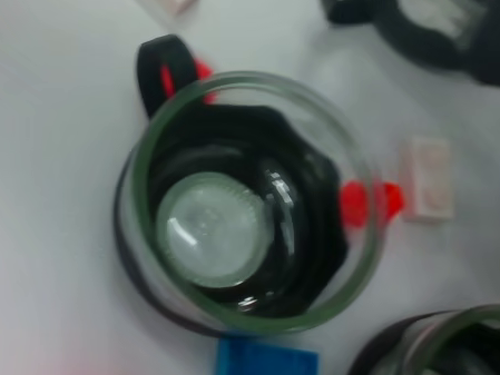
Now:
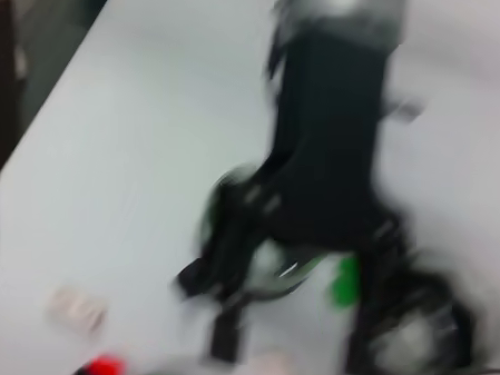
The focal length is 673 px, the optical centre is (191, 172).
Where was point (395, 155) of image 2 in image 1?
out of view
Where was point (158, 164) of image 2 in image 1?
out of view
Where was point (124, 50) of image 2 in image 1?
out of view
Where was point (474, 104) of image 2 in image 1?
out of view
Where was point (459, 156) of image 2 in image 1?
out of view
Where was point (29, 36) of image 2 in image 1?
out of view
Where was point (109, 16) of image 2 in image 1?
out of view
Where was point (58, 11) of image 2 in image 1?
out of view
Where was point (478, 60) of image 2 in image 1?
out of view
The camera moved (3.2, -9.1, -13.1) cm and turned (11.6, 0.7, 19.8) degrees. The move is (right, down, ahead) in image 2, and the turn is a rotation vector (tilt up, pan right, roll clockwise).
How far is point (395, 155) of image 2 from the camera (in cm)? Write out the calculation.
In image 1: out of view, so can't triangulate
Depth ≈ 47.8 cm
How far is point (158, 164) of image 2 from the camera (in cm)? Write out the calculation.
In image 1: out of view, so can't triangulate
Depth ≈ 44.8 cm
